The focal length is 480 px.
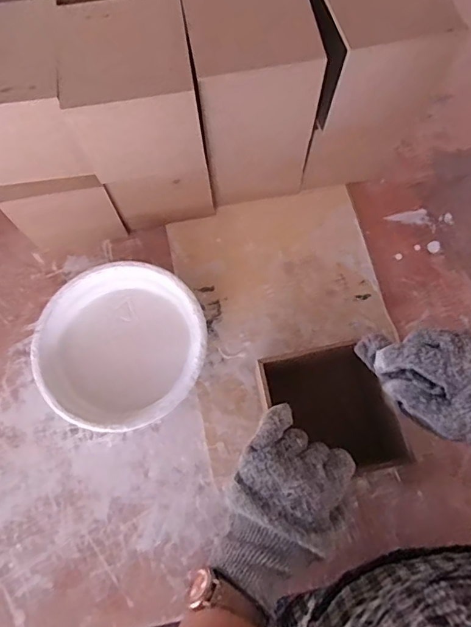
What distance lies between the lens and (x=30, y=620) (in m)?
0.470

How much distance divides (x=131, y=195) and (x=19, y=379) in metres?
0.239

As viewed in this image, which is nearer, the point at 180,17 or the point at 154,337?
the point at 180,17

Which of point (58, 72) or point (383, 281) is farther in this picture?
point (383, 281)

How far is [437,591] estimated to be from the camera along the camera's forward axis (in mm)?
296

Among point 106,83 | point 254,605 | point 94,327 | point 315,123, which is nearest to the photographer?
point 254,605

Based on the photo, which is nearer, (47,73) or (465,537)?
(47,73)

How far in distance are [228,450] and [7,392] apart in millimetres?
250

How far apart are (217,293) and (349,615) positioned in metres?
0.333

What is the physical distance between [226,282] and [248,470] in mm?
243

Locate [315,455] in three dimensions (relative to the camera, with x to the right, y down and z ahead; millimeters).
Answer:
(64, 112, 390)

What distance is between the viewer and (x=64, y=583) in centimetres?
47.8

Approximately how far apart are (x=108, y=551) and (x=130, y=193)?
1.198ft

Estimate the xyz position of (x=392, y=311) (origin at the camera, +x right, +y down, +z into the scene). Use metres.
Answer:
(0.180, -0.003, 0.554)

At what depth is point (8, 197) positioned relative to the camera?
0.486 meters

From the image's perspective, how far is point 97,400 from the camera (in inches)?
19.87

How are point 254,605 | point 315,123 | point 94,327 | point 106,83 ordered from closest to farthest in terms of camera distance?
point 254,605
point 106,83
point 315,123
point 94,327

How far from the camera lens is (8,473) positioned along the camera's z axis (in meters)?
0.510

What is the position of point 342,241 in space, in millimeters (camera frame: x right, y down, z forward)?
(129, -87, 580)

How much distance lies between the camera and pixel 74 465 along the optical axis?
51.1 cm

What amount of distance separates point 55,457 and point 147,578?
0.151 metres

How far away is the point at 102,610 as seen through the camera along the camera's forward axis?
0.469 m

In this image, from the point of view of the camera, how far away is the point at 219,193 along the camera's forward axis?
0.552 metres
